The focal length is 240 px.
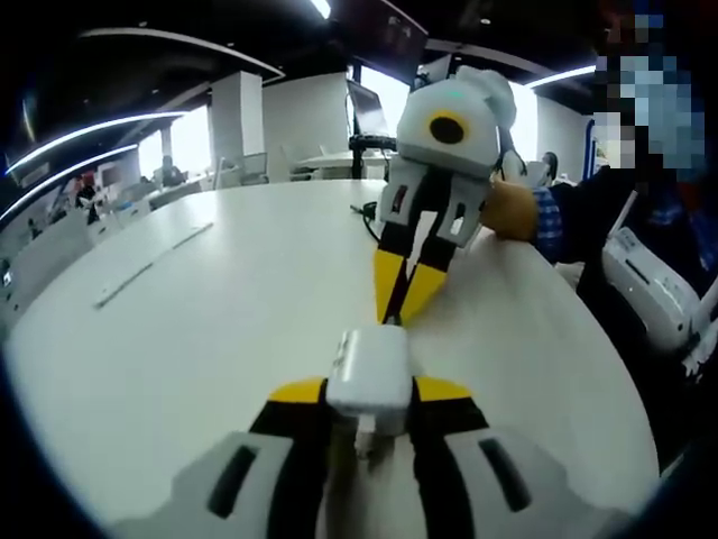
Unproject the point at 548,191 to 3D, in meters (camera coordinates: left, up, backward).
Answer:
(-0.283, 0.119, -0.270)

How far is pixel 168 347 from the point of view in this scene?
0.431 ft

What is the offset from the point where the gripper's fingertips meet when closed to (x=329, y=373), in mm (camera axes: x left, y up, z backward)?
(18, -11, -4)

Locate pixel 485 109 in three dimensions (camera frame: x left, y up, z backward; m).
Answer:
(-0.076, 0.100, -0.110)

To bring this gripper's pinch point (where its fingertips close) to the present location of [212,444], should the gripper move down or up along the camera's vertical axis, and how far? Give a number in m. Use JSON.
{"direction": "down", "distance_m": 0.041}

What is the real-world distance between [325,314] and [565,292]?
0.802 feet

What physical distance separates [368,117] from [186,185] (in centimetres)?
263.6

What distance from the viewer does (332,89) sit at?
12.548ft

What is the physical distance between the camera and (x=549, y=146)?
3.403m

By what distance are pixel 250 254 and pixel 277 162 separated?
525.5 cm

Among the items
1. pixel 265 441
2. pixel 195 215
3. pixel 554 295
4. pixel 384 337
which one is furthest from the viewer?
pixel 195 215

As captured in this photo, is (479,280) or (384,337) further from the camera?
(479,280)

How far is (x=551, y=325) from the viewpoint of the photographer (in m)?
0.148

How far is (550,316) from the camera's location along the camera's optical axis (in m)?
0.158

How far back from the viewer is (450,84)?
0.114 metres

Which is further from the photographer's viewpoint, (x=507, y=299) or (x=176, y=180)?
(x=176, y=180)

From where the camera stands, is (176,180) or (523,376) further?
(176,180)

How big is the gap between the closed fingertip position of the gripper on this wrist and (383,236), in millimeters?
84

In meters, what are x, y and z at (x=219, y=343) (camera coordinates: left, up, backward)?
(0.107, -0.055, -0.144)

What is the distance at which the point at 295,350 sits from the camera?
0.144 metres

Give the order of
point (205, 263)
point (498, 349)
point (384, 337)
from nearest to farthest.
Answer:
point (384, 337) < point (498, 349) < point (205, 263)

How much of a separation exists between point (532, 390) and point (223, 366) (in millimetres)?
197

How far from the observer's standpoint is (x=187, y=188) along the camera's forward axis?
7.247 feet

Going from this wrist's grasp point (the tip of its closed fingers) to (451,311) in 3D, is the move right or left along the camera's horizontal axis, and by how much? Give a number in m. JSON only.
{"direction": "right", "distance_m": 0.070}

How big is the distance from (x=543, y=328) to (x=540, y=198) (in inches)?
9.10

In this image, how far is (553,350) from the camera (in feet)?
0.411

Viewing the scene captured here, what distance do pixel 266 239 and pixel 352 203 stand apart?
21.1 cm
